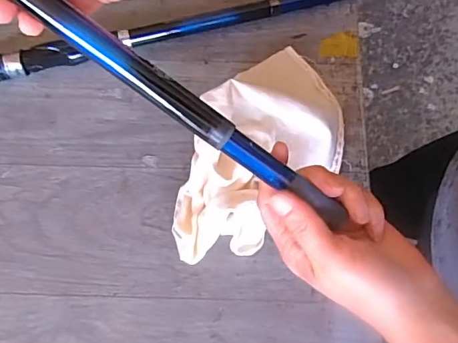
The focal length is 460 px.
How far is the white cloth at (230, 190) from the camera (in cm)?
45.2
